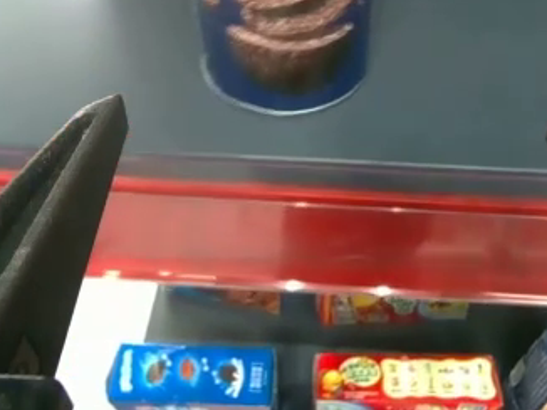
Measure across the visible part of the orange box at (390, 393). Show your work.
Real span ~ 15.1 cm
Edge pixels: (314, 393), (500, 393)
Apparent span = 500 - 314 = 186 px
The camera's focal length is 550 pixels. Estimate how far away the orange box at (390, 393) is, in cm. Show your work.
Depth = focal length * real span / apparent span = 550 * 15.1 / 186 = 44.7 cm
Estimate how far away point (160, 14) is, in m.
0.25
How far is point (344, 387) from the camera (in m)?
0.45
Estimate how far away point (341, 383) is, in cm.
45.2
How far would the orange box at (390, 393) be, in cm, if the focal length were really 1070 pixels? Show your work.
Depth = focal length * real span / apparent span = 1070 * 15.1 / 186 = 86.9 cm
